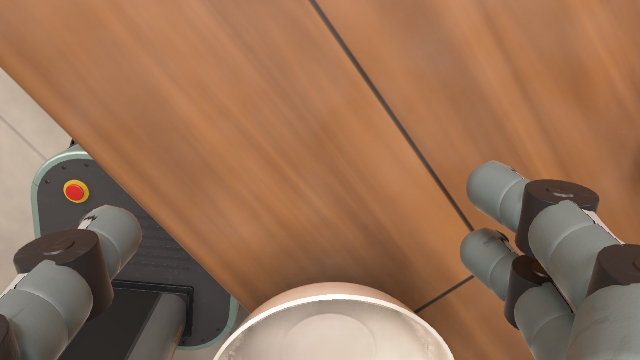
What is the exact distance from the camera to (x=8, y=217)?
1.073 meters

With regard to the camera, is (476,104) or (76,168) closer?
(476,104)

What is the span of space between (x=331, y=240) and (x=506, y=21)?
0.168m

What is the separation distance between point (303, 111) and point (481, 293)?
0.183 metres

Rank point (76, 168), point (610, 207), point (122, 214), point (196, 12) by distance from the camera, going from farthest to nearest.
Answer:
point (76, 168) > point (610, 207) > point (196, 12) > point (122, 214)

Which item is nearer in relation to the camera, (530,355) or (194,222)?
(194,222)

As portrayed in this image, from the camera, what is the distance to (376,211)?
0.266m

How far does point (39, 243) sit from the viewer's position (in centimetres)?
10.2

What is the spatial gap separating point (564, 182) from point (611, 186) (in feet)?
0.682

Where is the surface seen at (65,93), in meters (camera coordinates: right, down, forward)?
(-0.146, -0.049, 0.232)

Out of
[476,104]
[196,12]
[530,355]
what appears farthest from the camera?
[530,355]

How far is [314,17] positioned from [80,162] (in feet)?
2.356

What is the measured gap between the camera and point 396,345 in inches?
11.31

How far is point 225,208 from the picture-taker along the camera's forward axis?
260mm

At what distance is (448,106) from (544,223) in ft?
0.538

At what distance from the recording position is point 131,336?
0.733 m

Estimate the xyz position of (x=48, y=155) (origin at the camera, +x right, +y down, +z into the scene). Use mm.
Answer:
(-685, -62, 1021)

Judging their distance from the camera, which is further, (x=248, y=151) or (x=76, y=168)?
(x=76, y=168)

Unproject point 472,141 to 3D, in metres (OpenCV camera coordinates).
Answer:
(0.095, -0.024, 0.252)

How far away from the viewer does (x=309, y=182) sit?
0.257 metres

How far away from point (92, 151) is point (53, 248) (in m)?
0.167

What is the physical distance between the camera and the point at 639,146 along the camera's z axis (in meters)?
0.258

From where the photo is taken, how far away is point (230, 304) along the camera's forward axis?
2.954 feet
